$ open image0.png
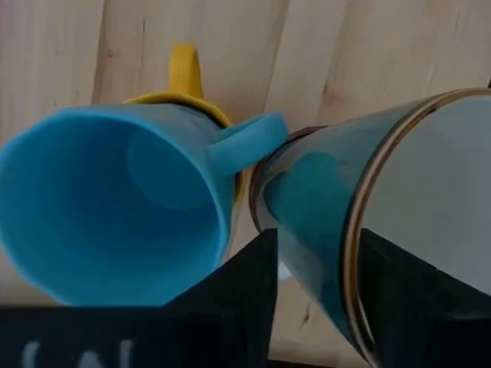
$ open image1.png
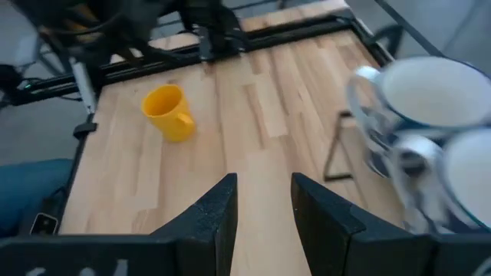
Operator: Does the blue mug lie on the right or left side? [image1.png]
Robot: right
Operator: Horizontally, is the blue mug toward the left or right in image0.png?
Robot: left
